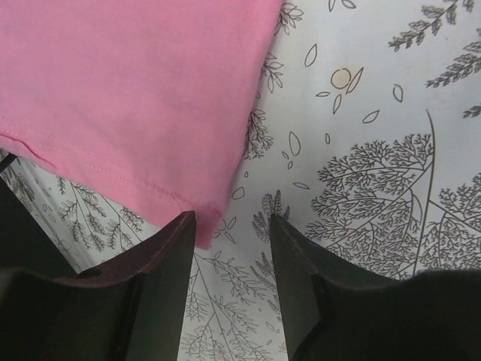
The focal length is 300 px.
How far is it from the fingertips to the pink cloth at <128, 94>? Tell me briefly.
My estimate: 7.7 cm.
